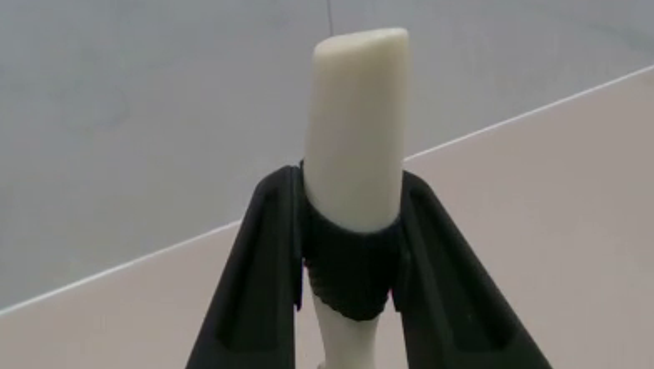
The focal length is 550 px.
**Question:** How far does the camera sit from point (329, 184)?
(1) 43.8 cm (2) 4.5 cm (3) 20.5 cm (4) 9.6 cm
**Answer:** (4) 9.6 cm

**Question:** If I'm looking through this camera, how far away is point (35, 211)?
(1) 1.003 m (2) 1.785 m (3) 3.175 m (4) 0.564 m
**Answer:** (4) 0.564 m

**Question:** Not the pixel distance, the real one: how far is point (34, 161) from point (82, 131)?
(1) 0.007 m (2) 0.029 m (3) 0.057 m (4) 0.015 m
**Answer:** (3) 0.057 m

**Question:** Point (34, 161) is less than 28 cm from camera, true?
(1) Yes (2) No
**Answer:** (2) No

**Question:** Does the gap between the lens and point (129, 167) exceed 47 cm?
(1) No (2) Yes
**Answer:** (2) Yes

